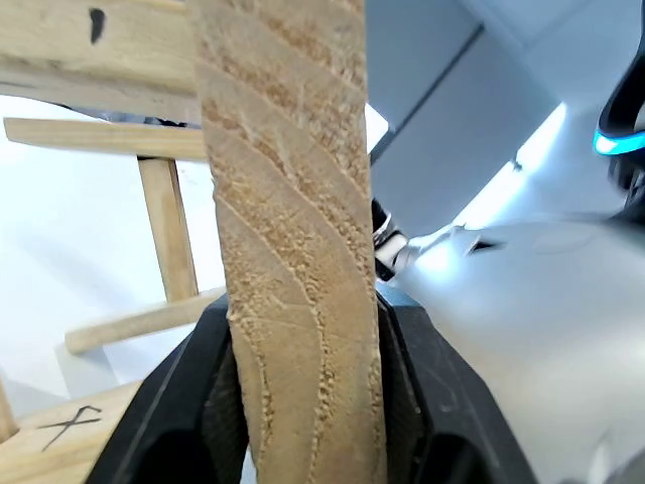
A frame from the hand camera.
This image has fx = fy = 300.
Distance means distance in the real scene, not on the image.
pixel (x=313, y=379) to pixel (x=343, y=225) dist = 3.2 centimetres
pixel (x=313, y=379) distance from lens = 6.2 centimetres
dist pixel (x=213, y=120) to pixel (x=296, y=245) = 2.9 centimetres
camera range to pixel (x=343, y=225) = 6.2 centimetres
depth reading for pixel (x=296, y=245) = 6.2 centimetres
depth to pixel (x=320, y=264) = 6.2 centimetres
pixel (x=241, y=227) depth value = 6.2 centimetres
